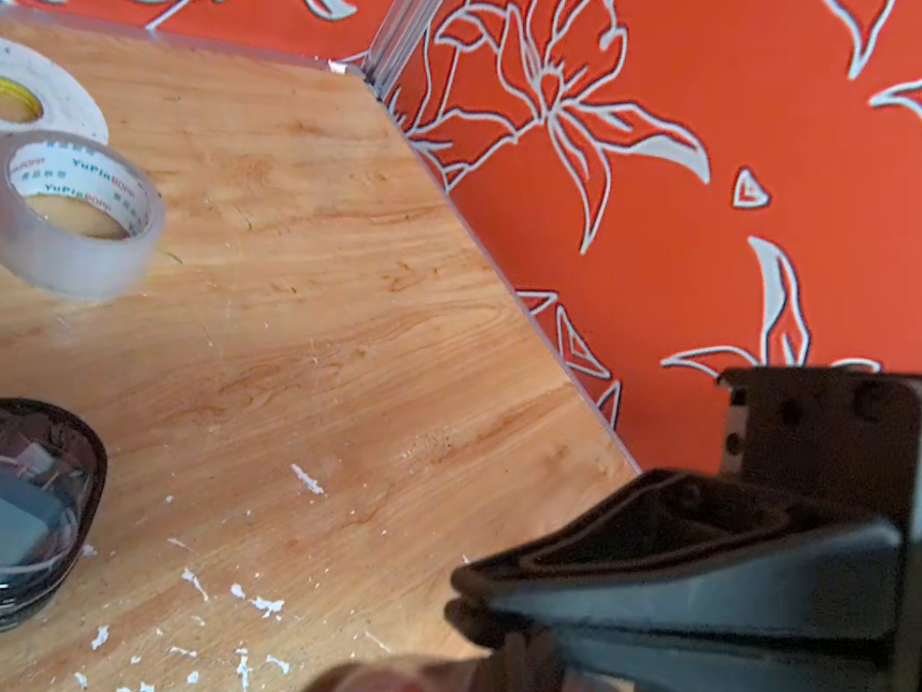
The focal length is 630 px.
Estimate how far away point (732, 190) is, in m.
0.68
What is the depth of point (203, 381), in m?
0.43
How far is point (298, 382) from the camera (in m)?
0.48
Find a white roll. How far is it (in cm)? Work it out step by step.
Pixel: (56, 164)
Endpoints: (46, 288), (91, 142)
Apparent size = sqrt((91 - 46)^2 + (288 - 142)^2) = 153 px
Real size ≈ 10.0 cm
Depth = focal length * real size / apparent size = 630 * 10.0 / 153 = 41.2 cm
